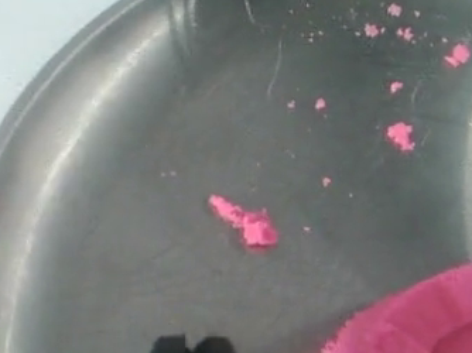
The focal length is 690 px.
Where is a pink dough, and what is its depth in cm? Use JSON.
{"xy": [256, 226], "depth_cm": 17.7}
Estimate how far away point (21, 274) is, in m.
0.16
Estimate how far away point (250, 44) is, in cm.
20.0
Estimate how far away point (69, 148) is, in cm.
17.9
